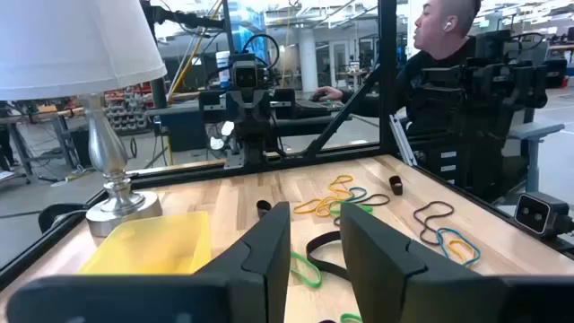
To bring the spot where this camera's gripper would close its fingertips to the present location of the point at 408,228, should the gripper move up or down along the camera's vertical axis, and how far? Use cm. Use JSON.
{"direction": "down", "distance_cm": 5.8}

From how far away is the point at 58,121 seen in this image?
10.289ft

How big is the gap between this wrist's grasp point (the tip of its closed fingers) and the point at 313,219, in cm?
28.6

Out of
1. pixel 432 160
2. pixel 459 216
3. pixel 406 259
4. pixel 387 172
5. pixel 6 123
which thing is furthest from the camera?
pixel 6 123

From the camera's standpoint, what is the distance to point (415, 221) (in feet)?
1.201

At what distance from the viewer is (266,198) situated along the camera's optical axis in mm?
453

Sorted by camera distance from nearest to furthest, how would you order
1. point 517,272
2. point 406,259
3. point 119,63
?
1. point 406,259
2. point 517,272
3. point 119,63

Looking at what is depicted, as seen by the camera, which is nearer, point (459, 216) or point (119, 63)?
point (459, 216)

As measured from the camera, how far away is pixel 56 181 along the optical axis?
2816 millimetres

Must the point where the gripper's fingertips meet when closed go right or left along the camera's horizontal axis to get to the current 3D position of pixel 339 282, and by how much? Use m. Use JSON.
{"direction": "right", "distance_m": 0.039}

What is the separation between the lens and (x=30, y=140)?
341.3 centimetres

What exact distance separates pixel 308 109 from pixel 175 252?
82.9cm

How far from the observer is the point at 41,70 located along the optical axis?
14.89 inches

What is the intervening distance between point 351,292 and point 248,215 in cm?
18.4

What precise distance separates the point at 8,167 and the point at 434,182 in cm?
426.3

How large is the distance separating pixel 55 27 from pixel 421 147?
0.802 meters

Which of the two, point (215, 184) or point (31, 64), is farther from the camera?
point (215, 184)

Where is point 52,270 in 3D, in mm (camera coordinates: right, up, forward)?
(-283, -127, 342)

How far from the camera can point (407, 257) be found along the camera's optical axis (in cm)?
6.5

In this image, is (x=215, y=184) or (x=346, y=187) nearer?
(x=346, y=187)

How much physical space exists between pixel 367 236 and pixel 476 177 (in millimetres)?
917

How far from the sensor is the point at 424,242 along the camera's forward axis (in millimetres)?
327

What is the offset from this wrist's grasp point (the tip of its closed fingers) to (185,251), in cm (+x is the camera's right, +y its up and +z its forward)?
(-13.7, -8.7, 24.3)

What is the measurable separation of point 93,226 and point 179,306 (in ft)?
1.562

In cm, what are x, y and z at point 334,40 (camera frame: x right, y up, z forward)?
(51.3, 139.4, 326.9)

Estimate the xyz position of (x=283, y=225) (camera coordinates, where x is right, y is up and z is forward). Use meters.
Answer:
(-0.002, -0.018, 0.084)

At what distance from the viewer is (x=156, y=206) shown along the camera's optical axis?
45.7 centimetres
